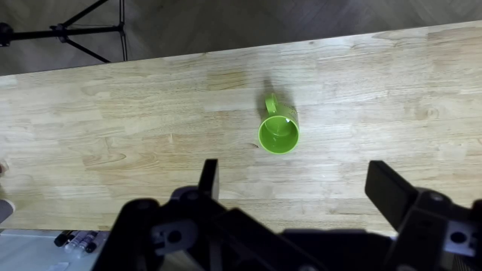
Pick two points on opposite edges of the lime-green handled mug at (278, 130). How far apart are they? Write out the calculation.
Physical size ≈ 11.2 cm
Edges: (274, 153), (284, 104)
Size in pixels = √((284 - 274)² + (153 - 104)²) = 50 px
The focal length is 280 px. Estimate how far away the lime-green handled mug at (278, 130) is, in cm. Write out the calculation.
Depth = focal length × physical size / size in pixels = 280 × 11.2 / 50 = 62.7 cm
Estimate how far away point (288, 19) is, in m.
1.315
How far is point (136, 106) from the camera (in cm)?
70.1
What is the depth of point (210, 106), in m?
0.669
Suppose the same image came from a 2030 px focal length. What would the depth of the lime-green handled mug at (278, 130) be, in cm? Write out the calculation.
Depth = focal length × physical size / size in pixels = 2030 × 11.2 / 50 = 454.7 cm
